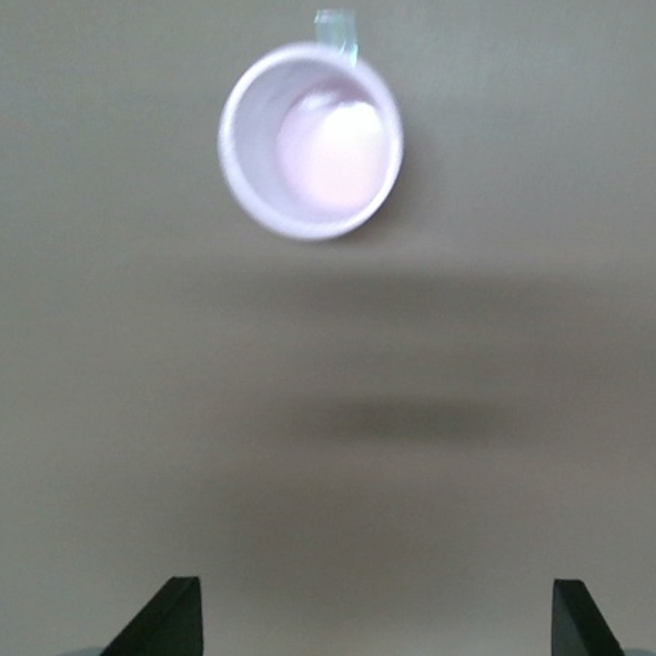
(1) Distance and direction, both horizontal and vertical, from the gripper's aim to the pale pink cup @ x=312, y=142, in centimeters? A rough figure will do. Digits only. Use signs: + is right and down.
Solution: [-5, -18]
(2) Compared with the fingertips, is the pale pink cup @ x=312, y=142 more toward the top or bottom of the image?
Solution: top
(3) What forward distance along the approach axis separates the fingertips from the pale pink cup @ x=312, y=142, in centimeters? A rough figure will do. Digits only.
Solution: 22
